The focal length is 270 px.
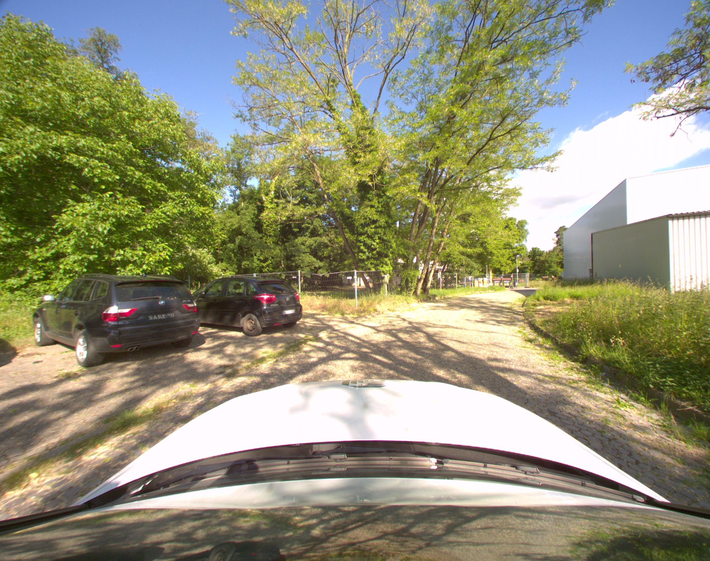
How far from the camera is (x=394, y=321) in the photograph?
32.0ft

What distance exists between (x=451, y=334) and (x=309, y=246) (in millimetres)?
27117

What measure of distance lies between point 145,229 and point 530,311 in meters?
17.3

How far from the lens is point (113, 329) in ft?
15.2

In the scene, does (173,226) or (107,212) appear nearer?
(107,212)

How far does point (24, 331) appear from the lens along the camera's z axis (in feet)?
21.5

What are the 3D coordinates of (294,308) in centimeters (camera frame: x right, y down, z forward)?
(-203, 91, 820)

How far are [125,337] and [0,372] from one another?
1.92 m

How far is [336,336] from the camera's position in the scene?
749 centimetres

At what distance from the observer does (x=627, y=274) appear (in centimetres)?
1845

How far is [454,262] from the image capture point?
2744 centimetres

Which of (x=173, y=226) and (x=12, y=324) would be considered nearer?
(x=12, y=324)

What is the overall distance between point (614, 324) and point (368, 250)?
1133cm

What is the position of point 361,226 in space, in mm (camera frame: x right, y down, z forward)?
(115, -2912, 14938)

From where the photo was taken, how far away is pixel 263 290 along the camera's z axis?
24.7 ft

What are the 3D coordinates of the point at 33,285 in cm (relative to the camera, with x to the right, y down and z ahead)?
(-1270, 26, 1032)

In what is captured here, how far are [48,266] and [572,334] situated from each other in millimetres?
17528

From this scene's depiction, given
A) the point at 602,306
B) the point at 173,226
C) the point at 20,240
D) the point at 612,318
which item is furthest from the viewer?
the point at 173,226

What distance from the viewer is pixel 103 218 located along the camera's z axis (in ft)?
31.4

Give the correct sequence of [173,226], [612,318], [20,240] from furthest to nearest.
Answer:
[173,226]
[20,240]
[612,318]

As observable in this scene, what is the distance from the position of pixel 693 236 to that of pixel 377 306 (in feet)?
52.5

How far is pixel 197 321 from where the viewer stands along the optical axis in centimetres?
576

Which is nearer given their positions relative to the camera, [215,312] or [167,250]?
[215,312]
